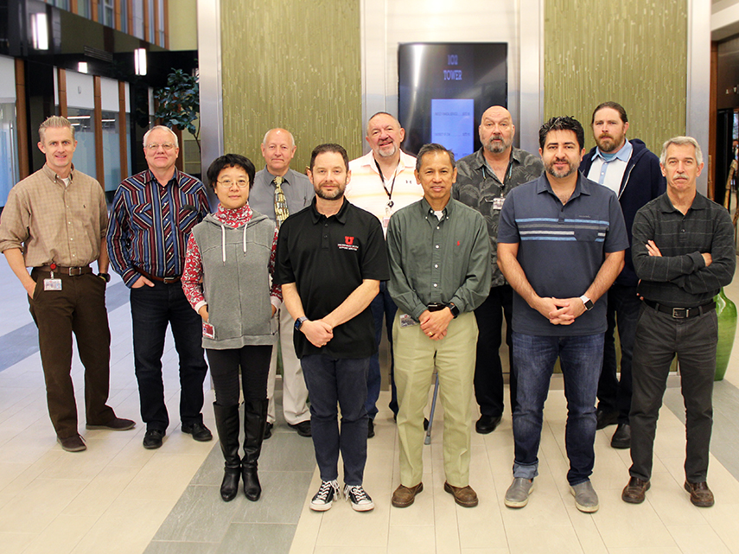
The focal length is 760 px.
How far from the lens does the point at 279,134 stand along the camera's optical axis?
433 centimetres

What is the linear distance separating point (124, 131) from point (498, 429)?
595 inches

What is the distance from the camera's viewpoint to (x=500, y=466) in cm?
382

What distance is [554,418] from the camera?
4.50 metres

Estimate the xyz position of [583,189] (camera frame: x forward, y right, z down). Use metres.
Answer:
(3.25, 0.92, -0.38)

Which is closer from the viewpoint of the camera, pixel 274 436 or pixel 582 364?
pixel 582 364

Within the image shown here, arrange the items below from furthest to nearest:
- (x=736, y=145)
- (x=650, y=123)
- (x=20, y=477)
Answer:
(x=736, y=145)
(x=650, y=123)
(x=20, y=477)

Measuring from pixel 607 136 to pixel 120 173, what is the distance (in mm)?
15451

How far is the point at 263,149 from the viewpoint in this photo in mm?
4379

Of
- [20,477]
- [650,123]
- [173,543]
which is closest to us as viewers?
[173,543]

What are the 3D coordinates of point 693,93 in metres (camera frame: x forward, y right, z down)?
(4.85, 2.08, -1.18)

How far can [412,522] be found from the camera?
128 inches

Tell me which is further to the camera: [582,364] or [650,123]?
[650,123]

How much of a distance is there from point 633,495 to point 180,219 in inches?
101

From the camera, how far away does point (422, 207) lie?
332 centimetres

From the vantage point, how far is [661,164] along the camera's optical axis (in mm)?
3295

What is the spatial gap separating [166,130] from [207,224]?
0.83 meters

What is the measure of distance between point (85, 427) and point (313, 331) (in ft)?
6.68

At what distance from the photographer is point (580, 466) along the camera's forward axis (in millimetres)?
3375

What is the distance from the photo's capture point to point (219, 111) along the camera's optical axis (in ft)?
16.4

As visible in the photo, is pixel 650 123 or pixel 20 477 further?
pixel 650 123

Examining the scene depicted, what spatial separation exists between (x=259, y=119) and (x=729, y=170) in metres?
8.91

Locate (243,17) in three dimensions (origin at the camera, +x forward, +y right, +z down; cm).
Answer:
(493, -81, -167)
